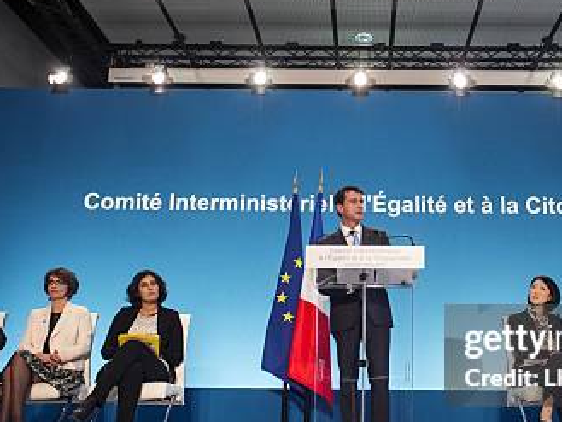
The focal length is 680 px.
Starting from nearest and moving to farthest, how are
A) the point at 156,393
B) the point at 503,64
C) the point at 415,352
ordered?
the point at 156,393 < the point at 415,352 < the point at 503,64

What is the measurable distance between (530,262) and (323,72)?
4.36 meters

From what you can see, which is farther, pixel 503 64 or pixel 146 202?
pixel 503 64

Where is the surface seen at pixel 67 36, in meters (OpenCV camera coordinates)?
(-2.57, -2.11, 8.65)

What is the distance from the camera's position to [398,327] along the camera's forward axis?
223 inches

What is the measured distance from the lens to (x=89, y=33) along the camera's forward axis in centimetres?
890

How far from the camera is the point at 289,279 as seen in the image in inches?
204

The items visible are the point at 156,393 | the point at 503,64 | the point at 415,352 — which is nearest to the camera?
the point at 156,393

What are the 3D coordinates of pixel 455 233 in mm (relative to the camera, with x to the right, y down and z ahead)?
(1572, 199, 5968)

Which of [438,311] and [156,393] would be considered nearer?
[156,393]

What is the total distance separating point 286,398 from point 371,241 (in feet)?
6.27

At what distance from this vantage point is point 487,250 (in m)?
5.91

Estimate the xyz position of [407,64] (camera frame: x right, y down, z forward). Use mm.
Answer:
(1705, -1971, 9044)

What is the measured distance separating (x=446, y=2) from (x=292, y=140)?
3.03 metres

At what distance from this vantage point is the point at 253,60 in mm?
8932

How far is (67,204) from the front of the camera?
6.41m

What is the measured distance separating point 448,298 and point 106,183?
3.28 m

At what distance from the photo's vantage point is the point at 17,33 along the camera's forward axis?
28.0 feet

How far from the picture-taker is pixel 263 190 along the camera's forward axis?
623 centimetres

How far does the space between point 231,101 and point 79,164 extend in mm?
1518

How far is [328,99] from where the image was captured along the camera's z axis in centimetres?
644

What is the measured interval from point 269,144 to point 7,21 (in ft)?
12.9

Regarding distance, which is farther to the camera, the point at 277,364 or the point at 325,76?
the point at 325,76
